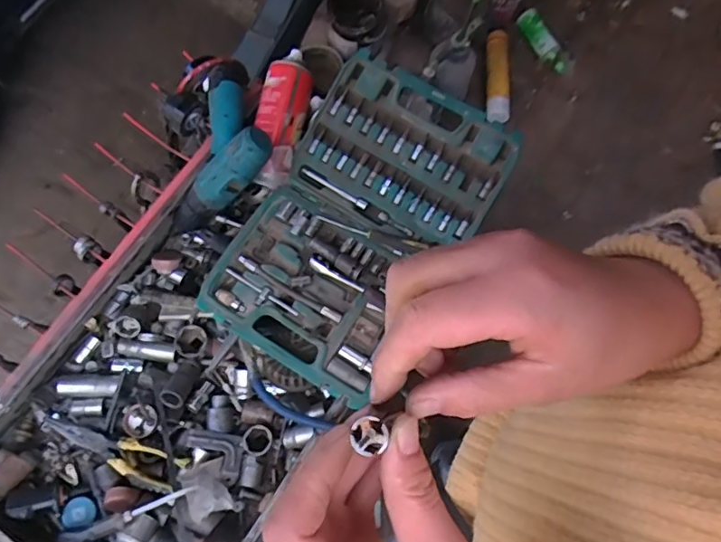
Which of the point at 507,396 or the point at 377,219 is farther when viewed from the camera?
the point at 377,219

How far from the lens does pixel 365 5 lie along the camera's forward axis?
1.39 metres

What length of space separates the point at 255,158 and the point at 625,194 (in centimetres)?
111.6

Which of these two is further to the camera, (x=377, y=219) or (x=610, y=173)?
(x=610, y=173)

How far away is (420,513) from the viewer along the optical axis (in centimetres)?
20.6

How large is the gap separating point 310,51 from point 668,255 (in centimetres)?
132.8

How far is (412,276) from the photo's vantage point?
22.3 centimetres

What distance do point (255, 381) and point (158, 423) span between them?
134 millimetres

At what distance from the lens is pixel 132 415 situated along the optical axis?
682 millimetres

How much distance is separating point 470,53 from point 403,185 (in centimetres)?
74.1

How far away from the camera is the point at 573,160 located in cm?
144.5

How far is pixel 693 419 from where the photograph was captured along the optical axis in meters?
0.22

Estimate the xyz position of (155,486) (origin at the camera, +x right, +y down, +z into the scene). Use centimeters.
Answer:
(-24.1, 25.2, 65.3)

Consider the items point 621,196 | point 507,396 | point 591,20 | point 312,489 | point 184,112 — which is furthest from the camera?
point 591,20

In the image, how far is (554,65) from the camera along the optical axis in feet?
5.17

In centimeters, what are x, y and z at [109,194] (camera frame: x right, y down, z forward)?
(-70.5, -21.4, 156.9)

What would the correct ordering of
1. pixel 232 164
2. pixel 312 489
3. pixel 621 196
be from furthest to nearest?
pixel 621 196 → pixel 232 164 → pixel 312 489

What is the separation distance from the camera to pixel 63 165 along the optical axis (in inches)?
59.96

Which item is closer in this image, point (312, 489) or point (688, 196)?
point (312, 489)

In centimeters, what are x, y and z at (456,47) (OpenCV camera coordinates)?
(22.4, -52.3, 130.6)

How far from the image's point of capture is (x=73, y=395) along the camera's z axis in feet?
2.29

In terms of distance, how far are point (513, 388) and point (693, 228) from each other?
123 millimetres

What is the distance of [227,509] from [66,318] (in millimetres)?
306
